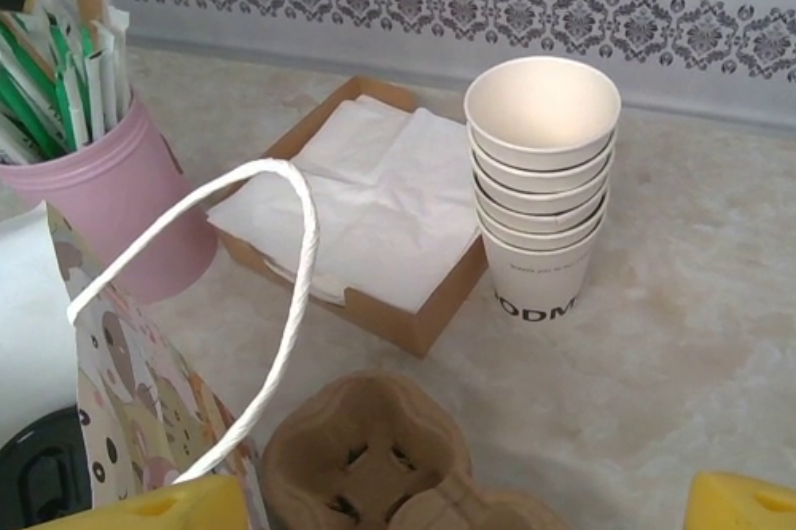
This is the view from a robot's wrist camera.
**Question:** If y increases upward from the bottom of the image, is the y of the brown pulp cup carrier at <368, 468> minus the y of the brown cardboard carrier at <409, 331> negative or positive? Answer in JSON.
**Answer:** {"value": "negative"}

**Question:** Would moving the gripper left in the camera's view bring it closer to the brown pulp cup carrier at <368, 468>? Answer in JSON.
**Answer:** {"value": "yes"}

